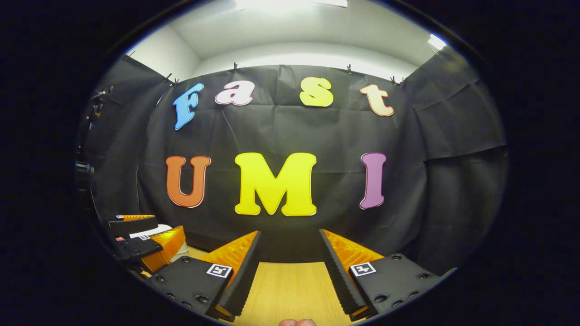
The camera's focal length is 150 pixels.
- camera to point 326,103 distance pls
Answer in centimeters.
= 72.5
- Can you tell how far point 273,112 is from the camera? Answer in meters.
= 0.691
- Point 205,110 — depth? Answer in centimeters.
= 66.2
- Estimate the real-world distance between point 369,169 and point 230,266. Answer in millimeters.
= 694
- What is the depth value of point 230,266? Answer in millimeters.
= 75
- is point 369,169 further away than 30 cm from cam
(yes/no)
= yes
